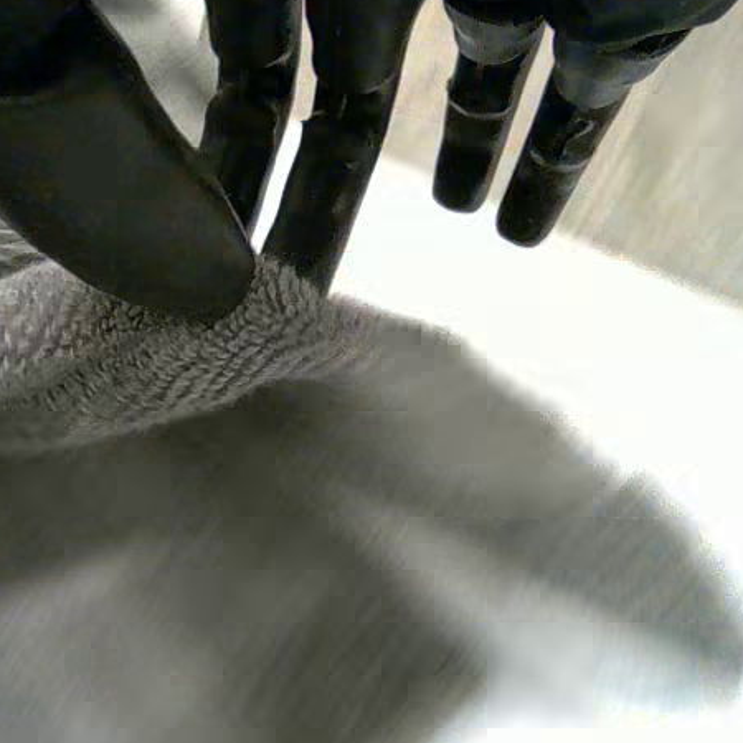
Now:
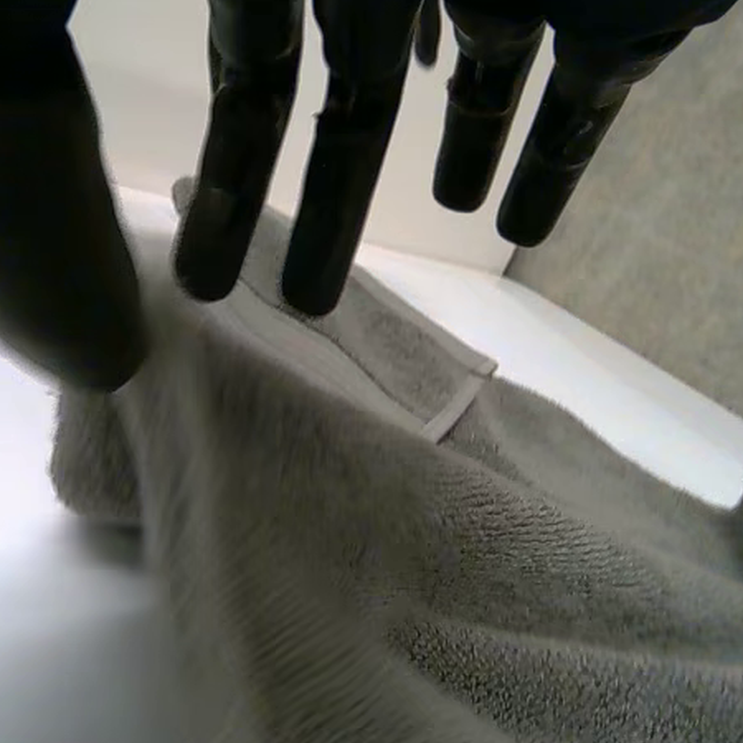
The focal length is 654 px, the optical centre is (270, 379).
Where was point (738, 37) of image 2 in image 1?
out of view
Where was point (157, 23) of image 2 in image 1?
out of view
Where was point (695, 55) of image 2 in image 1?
out of view
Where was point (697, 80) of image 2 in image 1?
out of view
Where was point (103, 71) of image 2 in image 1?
out of view
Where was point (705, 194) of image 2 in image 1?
out of view
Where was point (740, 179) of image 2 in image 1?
out of view
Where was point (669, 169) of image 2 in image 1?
out of view
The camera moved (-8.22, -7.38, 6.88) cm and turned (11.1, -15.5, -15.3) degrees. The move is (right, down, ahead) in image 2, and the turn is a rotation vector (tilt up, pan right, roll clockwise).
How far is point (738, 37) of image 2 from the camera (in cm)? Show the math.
In image 1: out of view, so can't triangulate
Depth ≈ 67.9 cm
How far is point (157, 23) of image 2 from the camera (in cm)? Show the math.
In image 1: out of view, so can't triangulate
Depth ≈ 56.5 cm
